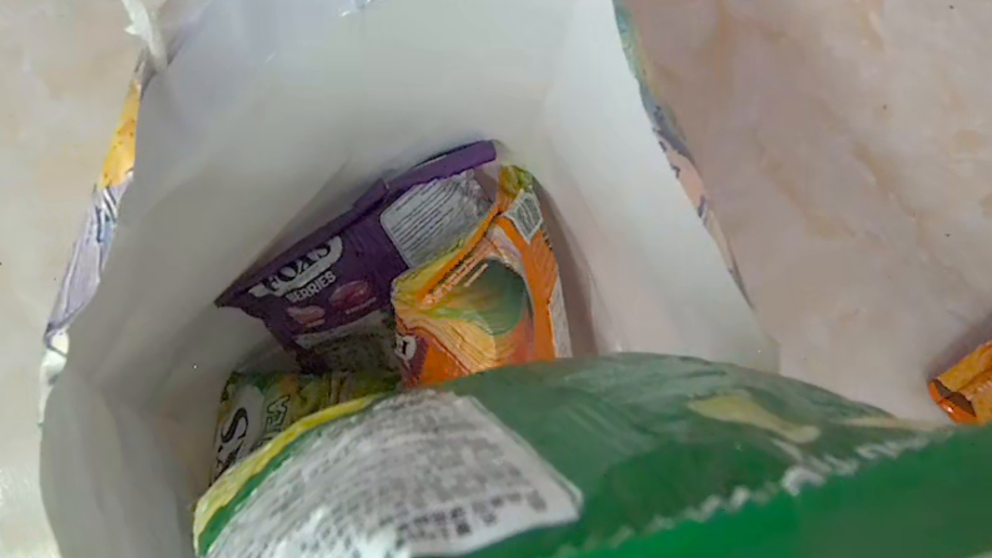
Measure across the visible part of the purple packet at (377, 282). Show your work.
Real size ≈ 11.5 cm
Edge pixels: (286, 347), (493, 200)
Size in the image = √((493 − 286)² + (347 − 200)²) = 254 px
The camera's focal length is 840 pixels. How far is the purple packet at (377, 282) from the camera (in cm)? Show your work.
Depth = focal length × real size / size in the image = 840 × 11.5 / 254 = 38.0 cm
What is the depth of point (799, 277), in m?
0.463
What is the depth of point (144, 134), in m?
0.214
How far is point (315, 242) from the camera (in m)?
0.360
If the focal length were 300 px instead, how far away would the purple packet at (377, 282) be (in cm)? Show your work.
Depth = focal length × real size / size in the image = 300 × 11.5 / 254 = 13.6 cm
